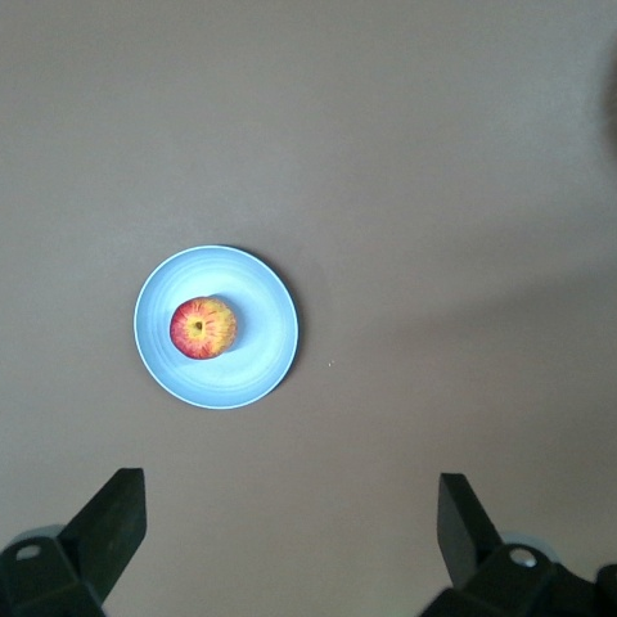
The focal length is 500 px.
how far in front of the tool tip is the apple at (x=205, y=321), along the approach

39.5 cm ahead.

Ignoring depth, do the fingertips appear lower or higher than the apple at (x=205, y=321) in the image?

In the image, the fingertips appear lower than the apple at (x=205, y=321).

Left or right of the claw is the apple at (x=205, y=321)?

That's left.

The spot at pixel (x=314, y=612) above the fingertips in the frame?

No.

